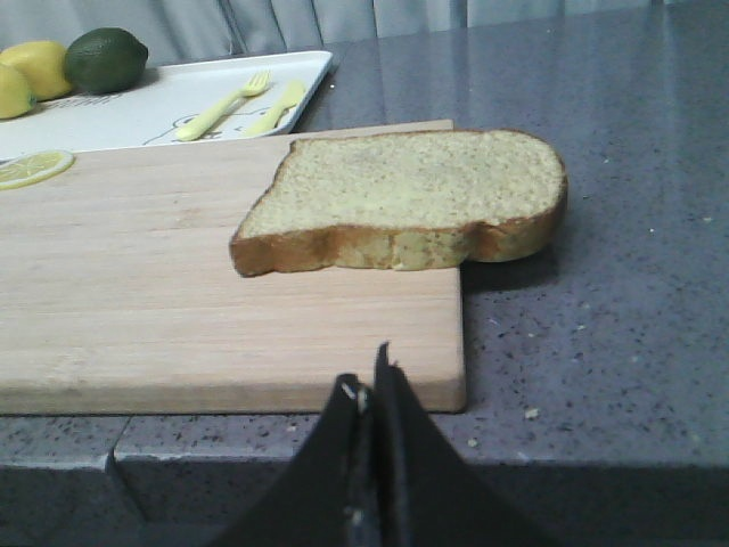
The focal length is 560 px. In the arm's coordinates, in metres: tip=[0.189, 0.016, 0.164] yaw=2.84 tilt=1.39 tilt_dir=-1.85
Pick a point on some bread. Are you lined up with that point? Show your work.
Bread: at (410, 198)
Going straight down, the gripper lands: below the picture
Offset right in the picture ≈ 0.017 m
Offset up in the picture ≈ 0.149 m
Picture right, in the arm's axes = (cos(yaw), sin(yaw)) = (cos(2.84), sin(2.84)) = (-0.955, 0.297)
Picture up, in the arm's axes = (-sin(yaw), cos(yaw)) = (-0.297, -0.955)
Move = offset right * picture right + offset up * picture up = 0.017 * (-0.955, 0.297) + 0.149 * (-0.297, -0.955) = (-0.060, -0.137) m
Goal = tip + move = (0.189, 0.016) + (-0.060, -0.137) = (0.129, -0.121) m
Distance to move = sqrt((-0.060)^2 + (-0.137)^2) = 0.150 m
Lined up (within 0.02 m)? 0.150 >= 0.02, so no
